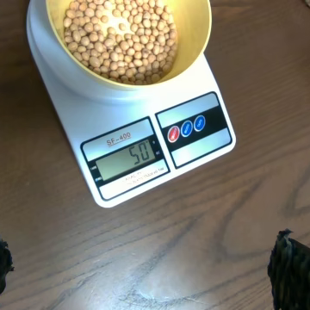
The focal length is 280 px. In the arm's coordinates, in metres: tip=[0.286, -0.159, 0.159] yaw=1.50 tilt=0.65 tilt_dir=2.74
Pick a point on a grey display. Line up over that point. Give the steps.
Grey display: pixel (126, 157)
Where the gripper would land: (97, 218)
Offset right in the image ≈ 0.022 m
Offset up in the image ≈ 0.056 m
Image right, in the arm's axes = (cos(yaw), sin(yaw)) = (cos(1.50), sin(1.50)) = (0.071, 0.997)
Image up, in the arm's axes = (-sin(yaw), cos(yaw)) = (-0.997, 0.071)
Move = offset right × image right + offset up × image up = 0.022 × (0.071, 0.997) + 0.056 × (-0.997, 0.071) = (-0.054, 0.026) m
Goal = tip + move = (0.286, -0.159) + (-0.054, 0.026) = (0.232, -0.133) m
Distance to move = √((-0.054)² + 0.026²) = 0.060 m
Lined up before moving (within 0.02 m)? 0.060 ≥ 0.02, so no
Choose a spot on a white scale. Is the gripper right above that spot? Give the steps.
White scale: pixel (123, 113)
Where the gripper would land: (97, 218)
Offset right in the image ≈ 0.018 m
Offset up in the image ≈ 0.092 m
Image right, in the arm's axes = (cos(yaw), sin(yaw)) = (cos(1.50), sin(1.50)) = (0.071, 0.997)
Image up, in the arm's axes = (-sin(yaw), cos(yaw)) = (-0.997, 0.071)
Move = offset right × image right + offset up × image up = 0.018 × (0.071, 0.997) + 0.092 × (-0.997, 0.071) = (-0.090, 0.024) m
Goal = tip + move = (0.286, -0.159) + (-0.090, 0.024) = (0.196, -0.135) m
Distance to move = √((-0.090)² + 0.024²) = 0.093 m
Lined up (within 0.02 m)? 0.093 ≥ 0.02, so no
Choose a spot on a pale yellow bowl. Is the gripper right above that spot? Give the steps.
Pale yellow bowl: pixel (197, 39)
Where the gripper would land: (97, 218)
Offset right in the image ≈ 0.066 m
Offset up in the image ≈ 0.143 m
Image right, in the arm's axes = (cos(yaw), sin(yaw)) = (cos(1.50), sin(1.50)) = (0.071, 0.997)
Image up, in the arm's axes = (-sin(yaw), cos(yaw)) = (-0.997, 0.071)
Move = offset right × image right + offset up × image up = 0.066 × (0.071, 0.997) + 0.143 × (-0.997, 0.071) = (-0.138, 0.076) m
Goal = tip + move = (0.286, -0.159) + (-0.138, 0.076) = (0.148, -0.083) m
Distance to move = √((-0.138)² + 0.076²) = 0.158 m
Lined up (within 0.02 m)? 0.158 ≥ 0.02, so no
